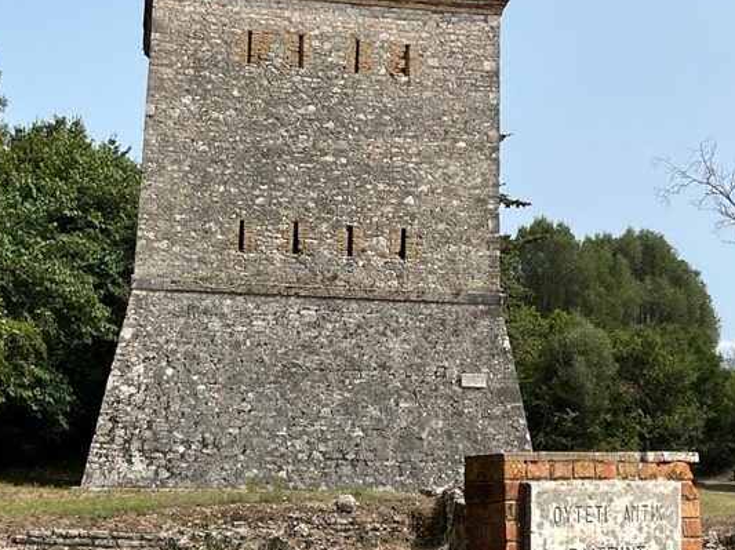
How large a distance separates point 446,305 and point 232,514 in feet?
24.1

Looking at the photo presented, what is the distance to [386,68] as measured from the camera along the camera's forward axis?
25006mm

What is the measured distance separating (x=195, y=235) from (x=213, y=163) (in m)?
1.53

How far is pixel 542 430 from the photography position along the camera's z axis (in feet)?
131

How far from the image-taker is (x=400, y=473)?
2200cm

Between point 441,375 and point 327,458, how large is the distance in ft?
9.24

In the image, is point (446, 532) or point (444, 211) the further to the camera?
point (444, 211)

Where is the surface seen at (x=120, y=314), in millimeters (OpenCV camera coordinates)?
(-5811, 959, 28369)

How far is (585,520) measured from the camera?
5.58 meters

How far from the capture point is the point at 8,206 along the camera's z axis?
2781cm

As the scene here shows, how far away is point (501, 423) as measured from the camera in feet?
74.4

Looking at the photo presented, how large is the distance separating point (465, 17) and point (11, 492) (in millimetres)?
13314

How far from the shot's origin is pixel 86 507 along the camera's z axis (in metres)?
18.7

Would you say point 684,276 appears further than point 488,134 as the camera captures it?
Yes

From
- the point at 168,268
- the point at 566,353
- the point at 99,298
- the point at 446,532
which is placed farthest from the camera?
the point at 566,353

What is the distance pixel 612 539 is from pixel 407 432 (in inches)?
662

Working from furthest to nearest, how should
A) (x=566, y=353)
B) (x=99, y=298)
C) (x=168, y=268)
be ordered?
(x=566, y=353)
(x=99, y=298)
(x=168, y=268)

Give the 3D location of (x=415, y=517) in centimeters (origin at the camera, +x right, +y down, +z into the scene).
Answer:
(78, 392, 1883)

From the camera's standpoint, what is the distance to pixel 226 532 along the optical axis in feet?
55.0

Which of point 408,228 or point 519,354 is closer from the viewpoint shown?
point 408,228

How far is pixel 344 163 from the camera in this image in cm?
2440

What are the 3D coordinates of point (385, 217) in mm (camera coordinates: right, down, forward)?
(379, -1185, 24221)

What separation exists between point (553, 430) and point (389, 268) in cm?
1763
